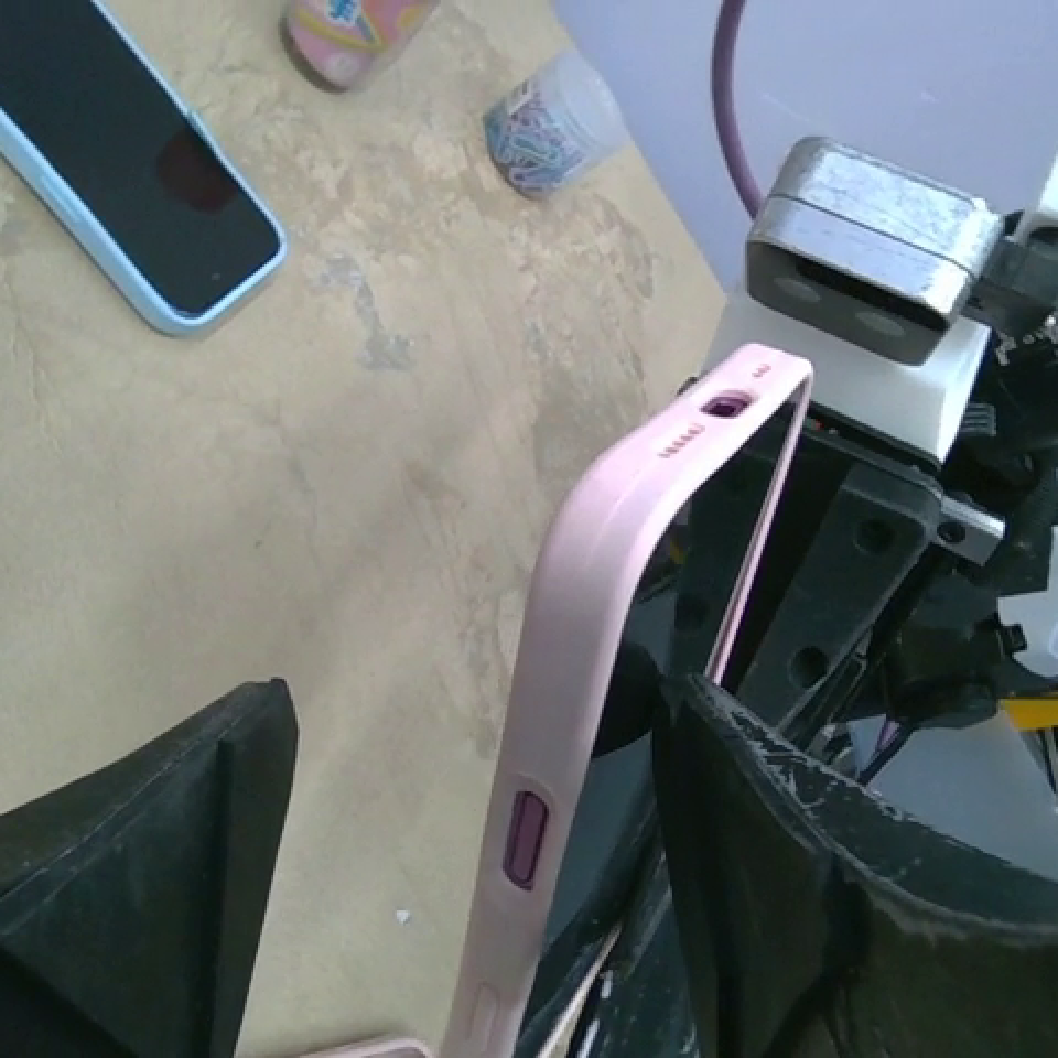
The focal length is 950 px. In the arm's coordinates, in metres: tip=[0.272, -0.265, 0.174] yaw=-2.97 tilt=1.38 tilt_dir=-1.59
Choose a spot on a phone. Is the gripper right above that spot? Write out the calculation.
Phone: pixel (34, 65)
Going straight down, the gripper lands at: (54, 832)
Offset right in the image ≈ -0.067 m
Offset up in the image ≈ 0.232 m
Image right, in the arm's axes = (cos(yaw), sin(yaw)) = (cos(-2.97), sin(-2.97)) = (-0.985, -0.171)
Image up, in the arm's axes = (-sin(yaw), cos(yaw)) = (0.171, -0.985)
Move = offset right × image right + offset up × image up = -0.067 × (-0.985, -0.171) + 0.232 × (0.171, -0.985) = (0.106, -0.217) m
Target = tip + move = (0.272, -0.265) + (0.106, -0.217) = (0.378, -0.482) m
Length of the move = √(0.106² + (-0.217)²) = 0.242 m
Lined up (within 0.02 m)? 0.242 ≥ 0.02, so no
